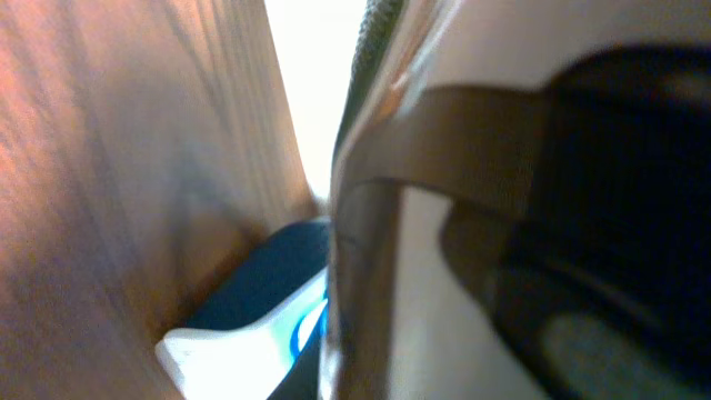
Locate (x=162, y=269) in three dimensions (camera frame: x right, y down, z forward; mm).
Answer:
(-94, 36, 179)

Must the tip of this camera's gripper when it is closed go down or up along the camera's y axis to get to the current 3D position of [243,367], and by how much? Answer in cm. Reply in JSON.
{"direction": "down", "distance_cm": 4.4}

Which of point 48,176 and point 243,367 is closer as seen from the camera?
point 48,176

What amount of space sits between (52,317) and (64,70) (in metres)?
0.10

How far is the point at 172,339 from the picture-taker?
0.575 ft

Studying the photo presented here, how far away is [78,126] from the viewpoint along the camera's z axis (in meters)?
0.14

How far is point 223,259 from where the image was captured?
0.21 m

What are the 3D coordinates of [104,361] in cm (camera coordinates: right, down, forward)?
(-10.8, 7.2, 15.6)

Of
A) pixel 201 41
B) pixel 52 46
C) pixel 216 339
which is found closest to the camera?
pixel 52 46

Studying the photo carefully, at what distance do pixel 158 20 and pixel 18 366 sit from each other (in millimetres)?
153

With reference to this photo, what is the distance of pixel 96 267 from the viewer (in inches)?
5.94

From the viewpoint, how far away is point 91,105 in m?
0.15

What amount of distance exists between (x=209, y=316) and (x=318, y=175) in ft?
0.48

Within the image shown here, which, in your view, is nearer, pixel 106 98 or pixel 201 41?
pixel 106 98

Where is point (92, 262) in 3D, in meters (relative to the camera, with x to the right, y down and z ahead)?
(-0.109, 0.027, 0.149)

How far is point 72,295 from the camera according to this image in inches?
5.64

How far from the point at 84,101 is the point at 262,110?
10.7 cm

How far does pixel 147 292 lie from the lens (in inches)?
6.76

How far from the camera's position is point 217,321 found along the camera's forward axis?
0.17m

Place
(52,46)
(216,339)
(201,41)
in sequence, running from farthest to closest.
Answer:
(201,41) → (216,339) → (52,46)

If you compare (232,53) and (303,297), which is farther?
(232,53)

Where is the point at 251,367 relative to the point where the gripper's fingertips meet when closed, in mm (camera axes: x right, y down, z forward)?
(-46, 44, 71)

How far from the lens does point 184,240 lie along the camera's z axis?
18.9 cm

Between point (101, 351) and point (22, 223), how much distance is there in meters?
0.06

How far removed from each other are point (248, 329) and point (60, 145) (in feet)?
0.34

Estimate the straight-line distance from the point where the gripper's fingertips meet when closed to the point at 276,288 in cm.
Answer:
9.2
